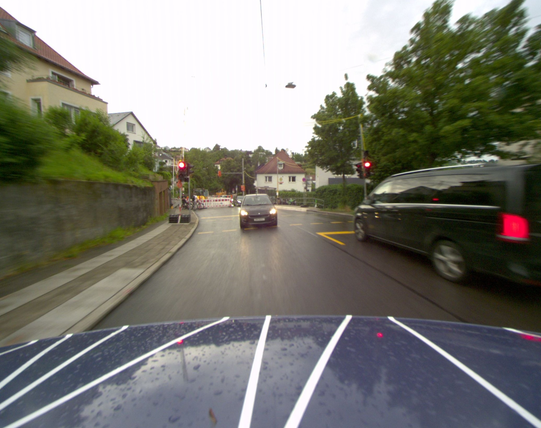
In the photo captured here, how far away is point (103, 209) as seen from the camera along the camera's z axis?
24.5 ft

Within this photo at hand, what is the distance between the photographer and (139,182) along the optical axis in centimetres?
1278

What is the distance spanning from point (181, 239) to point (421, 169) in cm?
1175

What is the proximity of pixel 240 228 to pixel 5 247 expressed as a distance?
710 cm

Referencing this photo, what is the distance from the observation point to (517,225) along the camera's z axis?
2915mm

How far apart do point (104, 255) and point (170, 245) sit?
176cm

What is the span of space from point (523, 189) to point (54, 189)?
842cm

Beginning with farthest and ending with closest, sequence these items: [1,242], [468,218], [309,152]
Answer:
[309,152] → [1,242] → [468,218]

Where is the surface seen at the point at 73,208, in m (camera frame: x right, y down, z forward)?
(-5.06, -0.16, 6.10)

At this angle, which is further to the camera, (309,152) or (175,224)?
(309,152)

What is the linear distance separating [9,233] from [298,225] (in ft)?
30.9

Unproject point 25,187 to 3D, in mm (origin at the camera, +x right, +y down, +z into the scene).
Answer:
(-4811, -521, 4617)

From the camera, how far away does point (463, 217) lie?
3602 mm

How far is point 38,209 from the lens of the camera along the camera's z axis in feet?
16.5

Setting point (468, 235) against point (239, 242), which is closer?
point (468, 235)

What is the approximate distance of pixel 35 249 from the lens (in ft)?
16.3

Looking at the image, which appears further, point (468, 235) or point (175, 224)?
point (175, 224)

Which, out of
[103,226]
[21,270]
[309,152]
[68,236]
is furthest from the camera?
[309,152]

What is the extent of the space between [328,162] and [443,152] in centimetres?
761

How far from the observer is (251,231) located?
10.2m

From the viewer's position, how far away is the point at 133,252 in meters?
6.70

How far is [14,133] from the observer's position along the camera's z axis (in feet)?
13.3

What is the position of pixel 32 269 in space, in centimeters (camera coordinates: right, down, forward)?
(-480, 110, 488)
